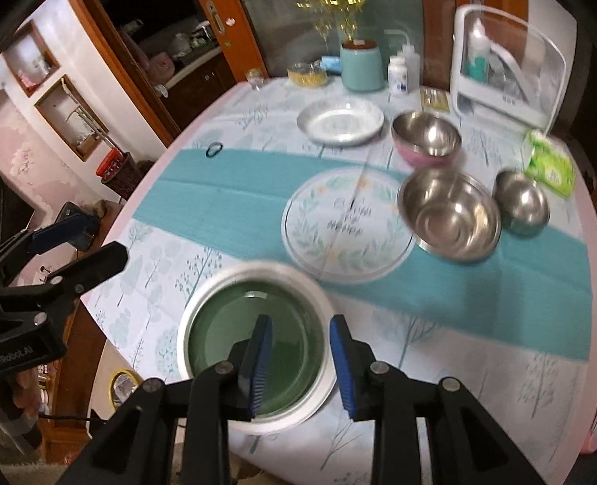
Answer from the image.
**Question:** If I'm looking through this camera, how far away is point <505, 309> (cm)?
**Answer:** About 22.5 cm.

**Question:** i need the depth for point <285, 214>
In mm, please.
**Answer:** 376 mm from the camera.

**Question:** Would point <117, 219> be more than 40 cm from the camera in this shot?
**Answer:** Yes

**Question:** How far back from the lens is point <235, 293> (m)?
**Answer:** Somewhere near 0.317 m.

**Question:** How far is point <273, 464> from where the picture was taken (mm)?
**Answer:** Its depth is about 202 mm.

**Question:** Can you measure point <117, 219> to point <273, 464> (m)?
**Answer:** Around 0.642 m, point to point.

